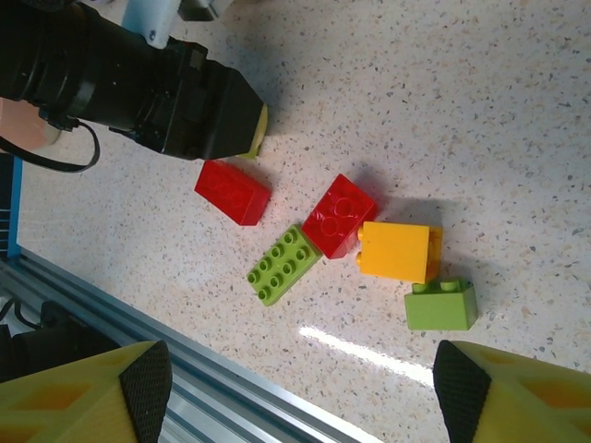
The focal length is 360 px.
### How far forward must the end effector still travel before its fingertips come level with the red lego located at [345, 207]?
14.5 centimetres

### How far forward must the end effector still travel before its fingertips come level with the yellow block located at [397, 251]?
10.7 centimetres

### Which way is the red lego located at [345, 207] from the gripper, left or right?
right

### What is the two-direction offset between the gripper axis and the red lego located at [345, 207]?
right 2.9 centimetres, down 2.0 centimetres

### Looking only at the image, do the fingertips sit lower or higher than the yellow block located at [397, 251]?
lower

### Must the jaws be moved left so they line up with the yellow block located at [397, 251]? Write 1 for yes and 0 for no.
0

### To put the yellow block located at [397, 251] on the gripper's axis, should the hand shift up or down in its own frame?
down

